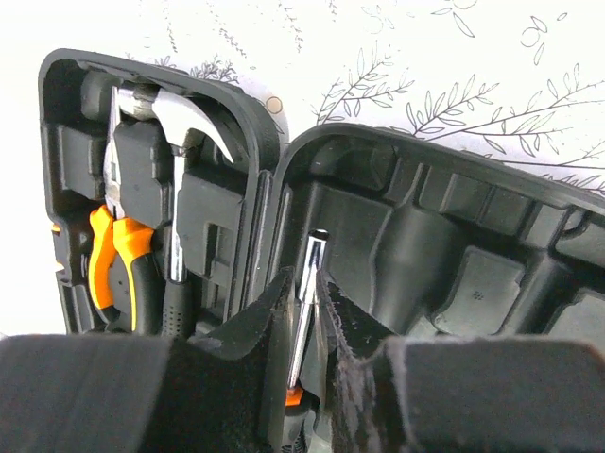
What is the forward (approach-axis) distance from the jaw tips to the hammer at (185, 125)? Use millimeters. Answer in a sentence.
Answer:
Moving straight along its axis, the tool tip reaches the level of the hammer at (185, 125) after 62 millimeters.
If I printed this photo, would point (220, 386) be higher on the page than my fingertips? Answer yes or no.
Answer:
No.
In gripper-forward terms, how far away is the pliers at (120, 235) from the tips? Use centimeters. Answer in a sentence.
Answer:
Along where the gripper points, the separation between its tips and the pliers at (120, 235) is 5.1 centimeters.
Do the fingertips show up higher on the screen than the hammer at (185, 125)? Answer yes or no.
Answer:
No.
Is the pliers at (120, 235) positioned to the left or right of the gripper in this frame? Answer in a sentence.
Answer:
Relative to the gripper, the pliers at (120, 235) is on the left.
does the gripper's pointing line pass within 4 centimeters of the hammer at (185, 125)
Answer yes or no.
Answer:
No.
